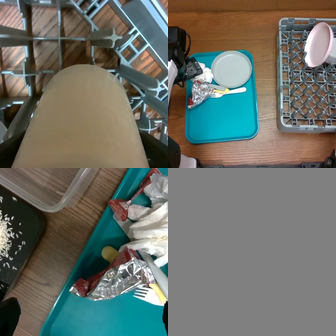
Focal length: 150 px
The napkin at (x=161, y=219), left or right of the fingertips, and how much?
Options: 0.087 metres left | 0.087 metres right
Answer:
0.087 metres right
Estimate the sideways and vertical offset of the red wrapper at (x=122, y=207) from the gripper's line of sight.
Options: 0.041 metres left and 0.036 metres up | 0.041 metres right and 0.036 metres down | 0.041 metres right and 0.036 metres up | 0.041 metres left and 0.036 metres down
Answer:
0.041 metres right and 0.036 metres up
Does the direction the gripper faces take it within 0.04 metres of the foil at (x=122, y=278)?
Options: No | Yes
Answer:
No
